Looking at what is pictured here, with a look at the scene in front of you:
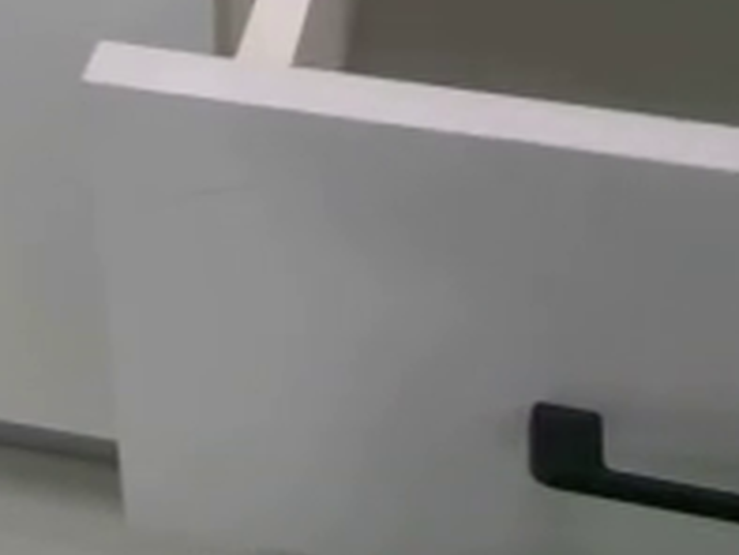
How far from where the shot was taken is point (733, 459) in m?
0.39

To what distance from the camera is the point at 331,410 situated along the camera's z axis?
39.8cm

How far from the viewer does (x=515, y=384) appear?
1.236 feet

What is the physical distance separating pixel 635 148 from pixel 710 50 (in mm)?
330

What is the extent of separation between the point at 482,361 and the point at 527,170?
75 millimetres

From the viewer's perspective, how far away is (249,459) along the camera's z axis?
423 mm

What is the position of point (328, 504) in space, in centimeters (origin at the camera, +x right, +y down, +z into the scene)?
(-1.5, 7.8, 43.7)

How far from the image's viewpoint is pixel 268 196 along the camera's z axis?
33.6 cm

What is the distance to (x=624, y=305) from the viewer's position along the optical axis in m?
0.35

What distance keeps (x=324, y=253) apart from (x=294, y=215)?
0.02 m

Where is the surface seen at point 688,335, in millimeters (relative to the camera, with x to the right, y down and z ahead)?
(87, 15, 353)

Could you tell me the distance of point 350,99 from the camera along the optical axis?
317mm

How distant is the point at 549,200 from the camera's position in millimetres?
324

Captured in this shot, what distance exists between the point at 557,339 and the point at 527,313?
1.3cm

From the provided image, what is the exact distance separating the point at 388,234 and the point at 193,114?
2.48 inches

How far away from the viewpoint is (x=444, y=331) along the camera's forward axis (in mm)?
364

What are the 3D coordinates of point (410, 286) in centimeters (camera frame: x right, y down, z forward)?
(1.1, 0.2, 35.3)

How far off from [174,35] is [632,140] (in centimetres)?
25.1
